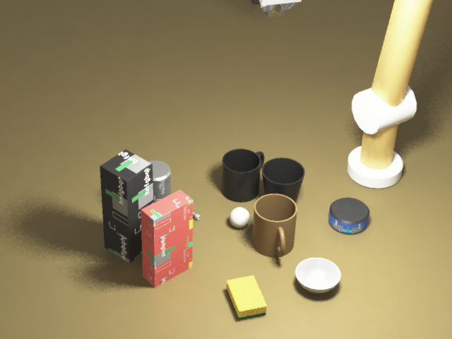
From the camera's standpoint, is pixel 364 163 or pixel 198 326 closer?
pixel 198 326

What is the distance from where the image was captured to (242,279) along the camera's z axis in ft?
6.737

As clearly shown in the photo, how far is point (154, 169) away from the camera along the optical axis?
216.1 cm

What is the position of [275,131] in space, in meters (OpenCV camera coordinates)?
(0.116, -0.089, 2.478)

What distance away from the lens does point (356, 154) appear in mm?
2362

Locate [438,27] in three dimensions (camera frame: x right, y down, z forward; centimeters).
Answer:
(58.0, -38.9, 287.1)

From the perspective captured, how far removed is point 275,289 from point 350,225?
233 mm

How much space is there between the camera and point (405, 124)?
8.251 feet

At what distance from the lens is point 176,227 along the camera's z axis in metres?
2.012

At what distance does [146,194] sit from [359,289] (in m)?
0.460

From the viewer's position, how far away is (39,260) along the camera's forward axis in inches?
83.29

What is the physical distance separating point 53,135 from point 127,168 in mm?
482

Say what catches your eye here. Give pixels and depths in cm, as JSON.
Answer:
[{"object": "box", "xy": [167, 238], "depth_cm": 201.0}, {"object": "can", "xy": [349, 215], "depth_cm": 219.8}]

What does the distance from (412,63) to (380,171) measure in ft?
0.930

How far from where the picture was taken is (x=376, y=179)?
230.4cm

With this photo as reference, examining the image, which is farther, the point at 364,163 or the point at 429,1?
the point at 364,163

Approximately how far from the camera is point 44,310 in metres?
2.011

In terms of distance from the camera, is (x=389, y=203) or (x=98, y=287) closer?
(x=98, y=287)
